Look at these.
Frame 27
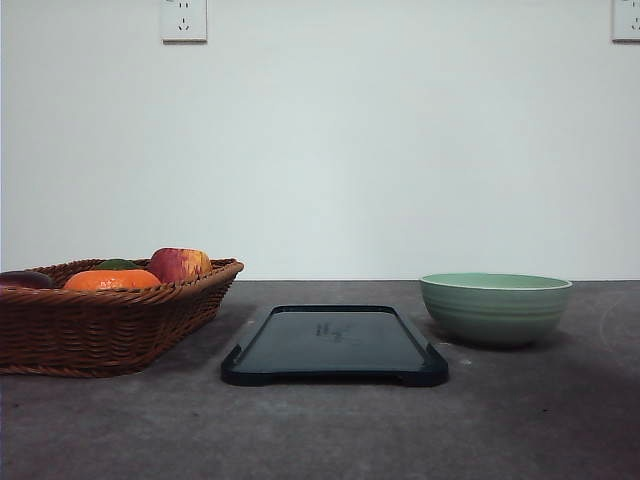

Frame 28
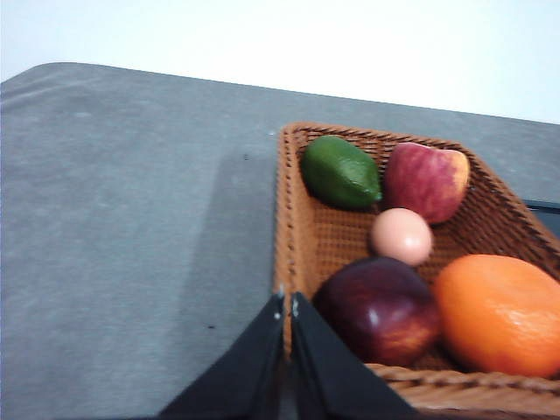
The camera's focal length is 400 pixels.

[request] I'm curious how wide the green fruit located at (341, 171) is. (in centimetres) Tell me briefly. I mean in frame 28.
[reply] About 5.9 centimeters, judging by the image.
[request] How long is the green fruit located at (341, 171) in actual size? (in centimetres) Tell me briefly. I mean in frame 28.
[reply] Probably 8.3 centimeters.
